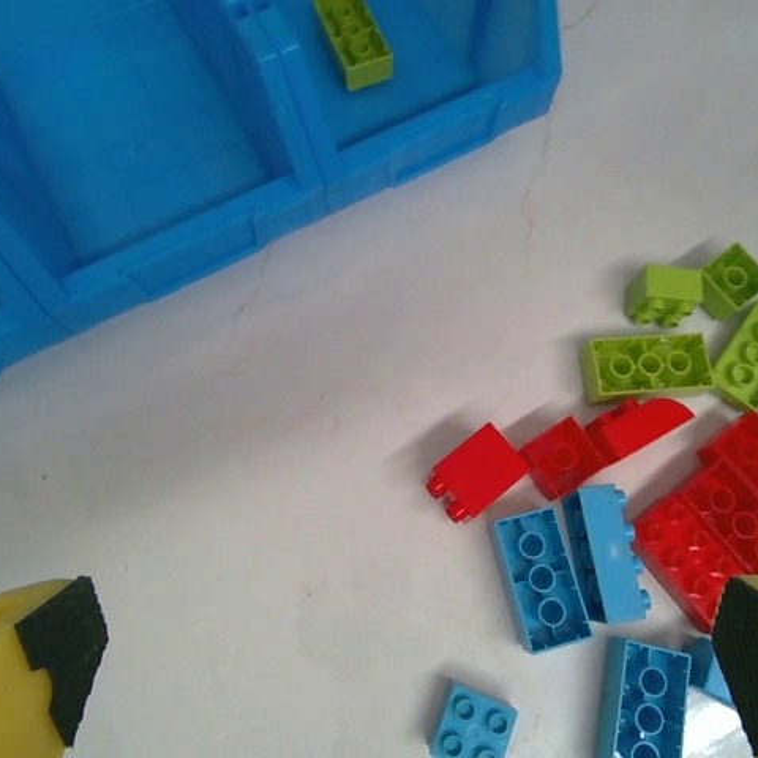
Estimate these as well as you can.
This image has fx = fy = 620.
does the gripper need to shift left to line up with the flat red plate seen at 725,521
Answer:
no
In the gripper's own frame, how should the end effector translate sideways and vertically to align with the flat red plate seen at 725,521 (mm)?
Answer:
It's 165 mm to the right and 129 mm down.
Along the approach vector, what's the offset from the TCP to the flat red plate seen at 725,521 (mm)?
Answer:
About 182 mm along the axis.
